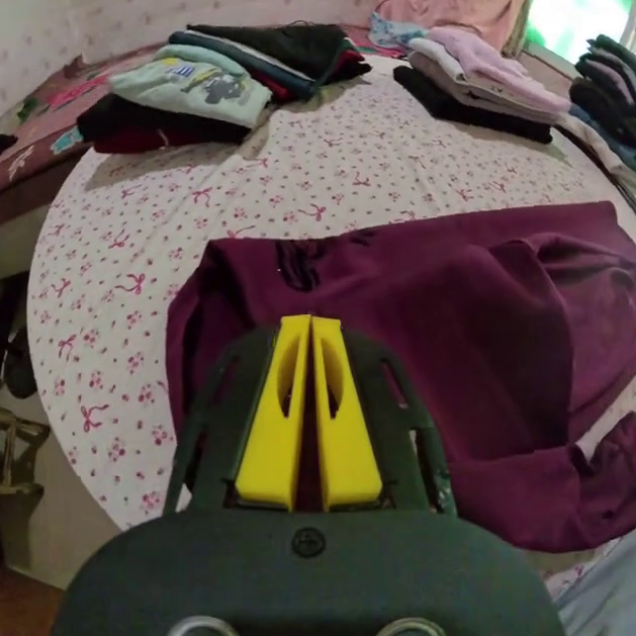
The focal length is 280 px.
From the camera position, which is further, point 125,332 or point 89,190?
point 89,190

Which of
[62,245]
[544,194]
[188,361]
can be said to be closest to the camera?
[188,361]

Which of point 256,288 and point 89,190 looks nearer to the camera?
point 256,288

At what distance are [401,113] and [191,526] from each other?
71.1 cm

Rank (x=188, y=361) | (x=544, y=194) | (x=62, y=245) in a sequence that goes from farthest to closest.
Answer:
(x=544, y=194) → (x=62, y=245) → (x=188, y=361)

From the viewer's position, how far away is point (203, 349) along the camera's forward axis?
9.40 inches

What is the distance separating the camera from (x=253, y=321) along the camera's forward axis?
0.251 meters

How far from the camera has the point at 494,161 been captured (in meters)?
0.456

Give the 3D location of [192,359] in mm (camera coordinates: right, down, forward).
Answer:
(-108, 36, 230)

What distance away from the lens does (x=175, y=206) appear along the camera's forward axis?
34.6cm

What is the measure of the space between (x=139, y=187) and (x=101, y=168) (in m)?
0.160

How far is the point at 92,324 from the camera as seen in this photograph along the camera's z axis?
261 mm

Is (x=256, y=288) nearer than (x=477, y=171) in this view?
Yes

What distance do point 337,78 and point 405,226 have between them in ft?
1.827

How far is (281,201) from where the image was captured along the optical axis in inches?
13.94

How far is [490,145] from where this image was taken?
1.612ft

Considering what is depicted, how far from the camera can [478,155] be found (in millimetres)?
459

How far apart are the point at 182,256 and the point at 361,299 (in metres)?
0.211

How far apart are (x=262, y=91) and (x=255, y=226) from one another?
0.276 meters

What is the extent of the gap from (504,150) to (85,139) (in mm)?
831

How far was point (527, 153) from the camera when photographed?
50.3 cm

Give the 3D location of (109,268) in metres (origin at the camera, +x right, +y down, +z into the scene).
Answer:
(-0.261, -0.063, 0.296)

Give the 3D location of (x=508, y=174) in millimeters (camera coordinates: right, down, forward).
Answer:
(370, -277, 439)
